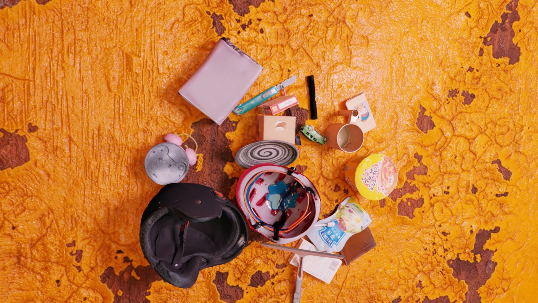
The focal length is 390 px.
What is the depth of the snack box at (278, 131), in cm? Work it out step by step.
Edge pixels: (256, 129), (295, 129)
Real size across the line of sight: about 11.0 cm
Size in the image = 295 - 256 = 39 px
Depth = focal length * real size / size in the image = 390 * 11.0 / 39 = 110.0 cm
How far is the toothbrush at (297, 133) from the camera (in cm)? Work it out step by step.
Edge pixels: (284, 87), (298, 145)
Real size across the line of sight: about 17.6 cm
Size in the image = sqrt((298 - 284)^2 + (145 - 87)^2) = 60 px
Depth = focal length * real size / size in the image = 390 * 17.6 / 60 = 114.4 cm
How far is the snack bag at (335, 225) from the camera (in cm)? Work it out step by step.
Edge pixels: (316, 247), (361, 207)
Real size across the line of sight: about 18.9 cm
Size in the image = sqrt((361 - 316)^2 + (247 - 207)^2) = 60 px
Depth = focal length * real size / size in the image = 390 * 18.9 / 60 = 122.8 cm
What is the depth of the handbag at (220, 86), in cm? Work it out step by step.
Edge pixels: (243, 52), (198, 109)
Real size across the line of sight: about 19.9 cm
Size in the image = sqrt((243 - 198)^2 + (109 - 52)^2) = 73 px
Depth = focal length * real size / size in the image = 390 * 19.9 / 73 = 106.3 cm
